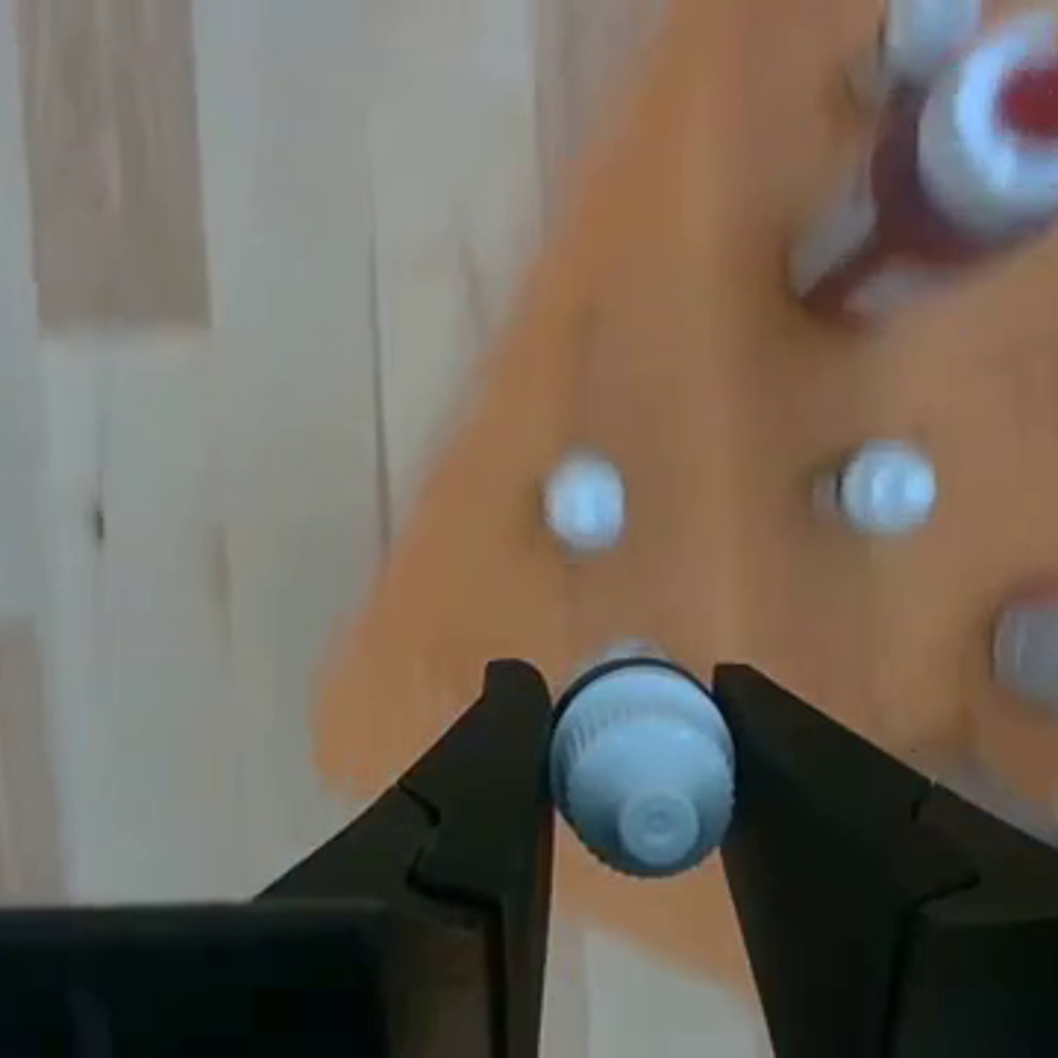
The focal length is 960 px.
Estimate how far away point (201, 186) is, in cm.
25.0
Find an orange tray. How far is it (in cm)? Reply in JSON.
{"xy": [712, 351], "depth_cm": 24.8}
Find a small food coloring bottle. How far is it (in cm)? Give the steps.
Position in the image: (642, 780)
Edge pixels: (642, 659), (642, 877)
Size in pixels = 877 − 659 = 218 px
True size ≈ 2.1 cm
Depth = focal length × true size ÷ size in pixels = 960 × 2.1 ÷ 218 = 9.2 cm
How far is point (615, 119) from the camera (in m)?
0.25
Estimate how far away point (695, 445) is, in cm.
24.8
